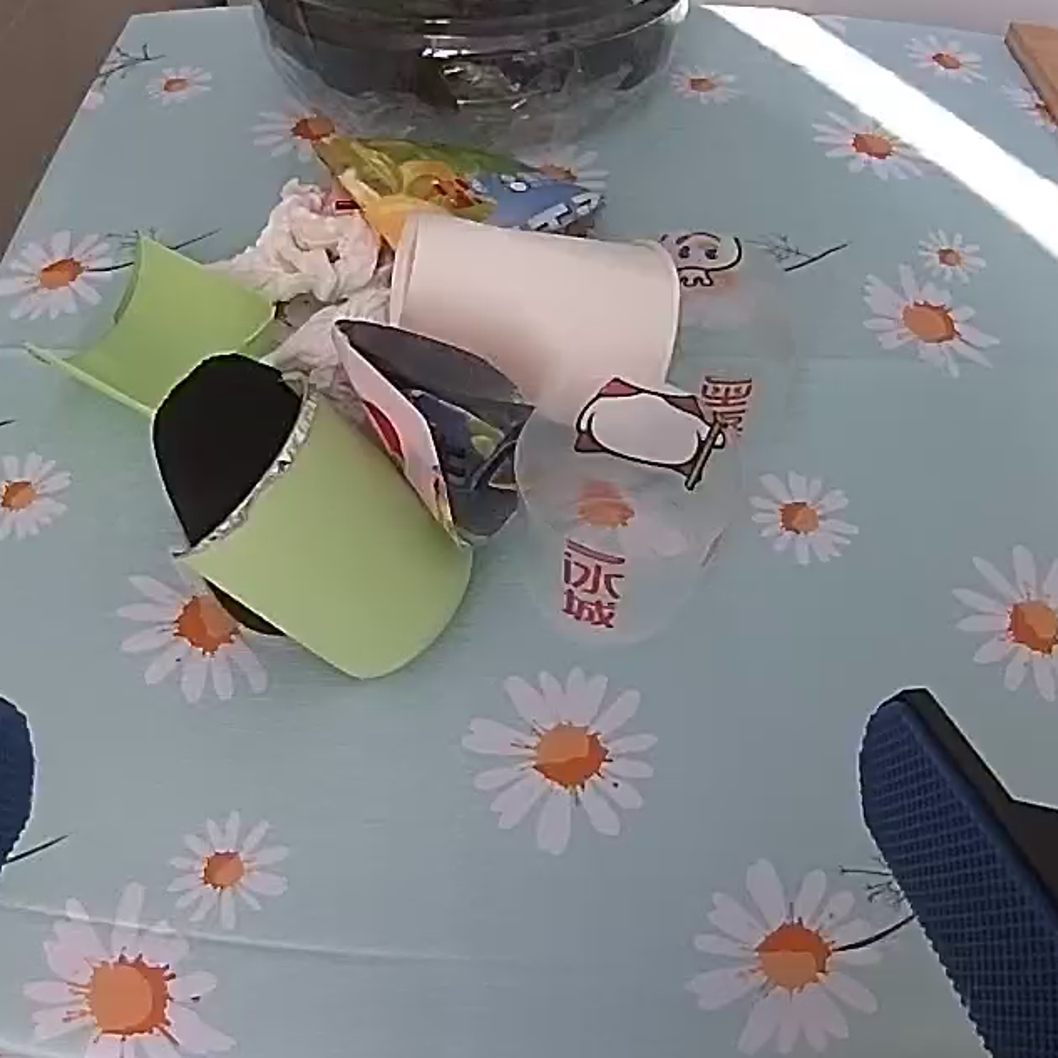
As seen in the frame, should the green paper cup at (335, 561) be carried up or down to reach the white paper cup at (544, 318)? up
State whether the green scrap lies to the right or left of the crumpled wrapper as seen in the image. left
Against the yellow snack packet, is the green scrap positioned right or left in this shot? left
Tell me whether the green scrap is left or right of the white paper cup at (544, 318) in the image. left
